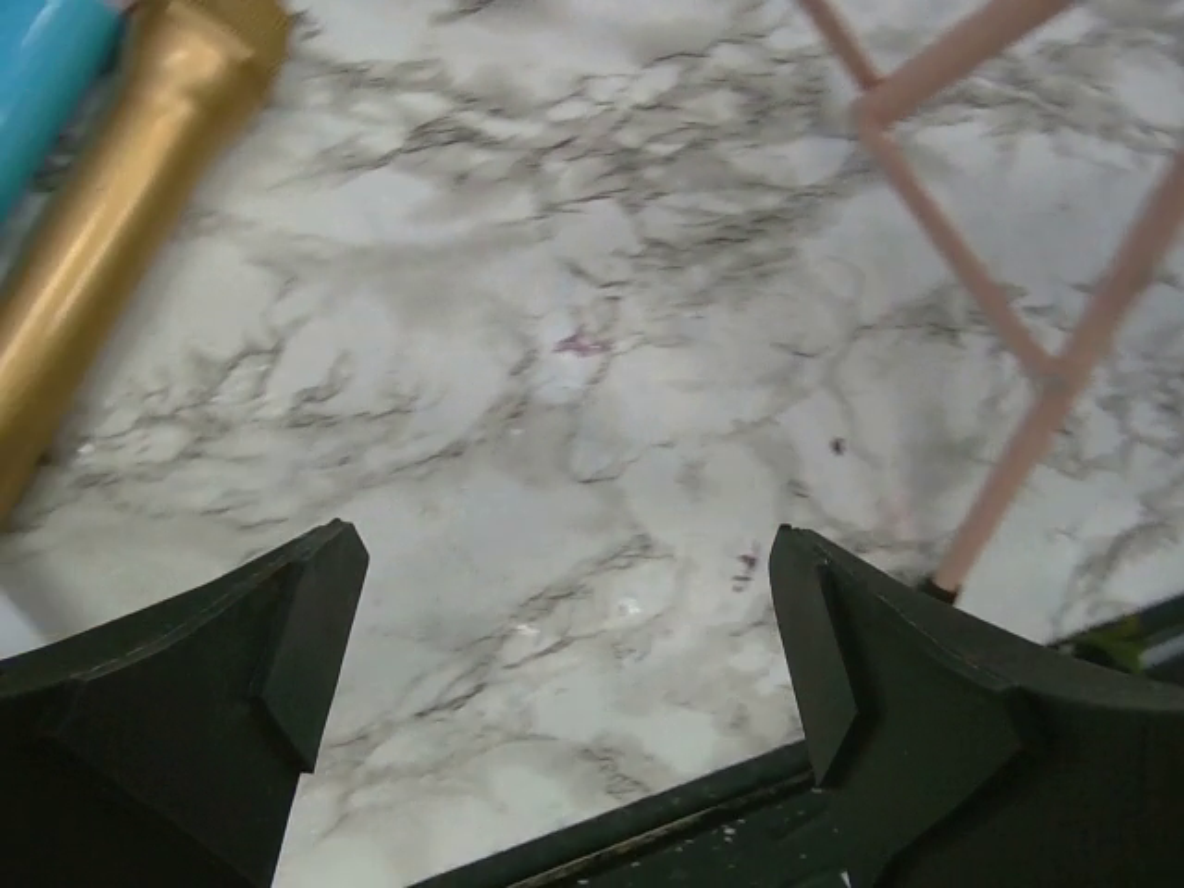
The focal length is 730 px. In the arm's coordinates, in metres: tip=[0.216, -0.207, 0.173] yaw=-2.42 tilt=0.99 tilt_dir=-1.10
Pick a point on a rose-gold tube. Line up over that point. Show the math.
Rose-gold tube: at (204, 60)
Spot straight below the gripper: (439, 524)
Error right in the image ≈ -0.089 m
Error up in the image ≈ 0.158 m
Image right, in the arm's axes = (cos(yaw), sin(yaw)) = (cos(-2.42), sin(-2.42)) = (-0.751, -0.661)
Image up, in the arm's axes = (-sin(yaw), cos(yaw)) = (0.661, -0.751)
Move = error right × image right + error up × image up = -0.089 × (-0.751, -0.661) + 0.158 × (0.661, -0.751) = (0.171, -0.060) m
Goal = tip + move = (0.216, -0.207) + (0.171, -0.060) = (0.387, -0.267) m
Distance to move = √(0.171² + (-0.060)²) = 0.181 m
Already lined up (within 0.02 m)? 0.181 ≥ 0.02, so no
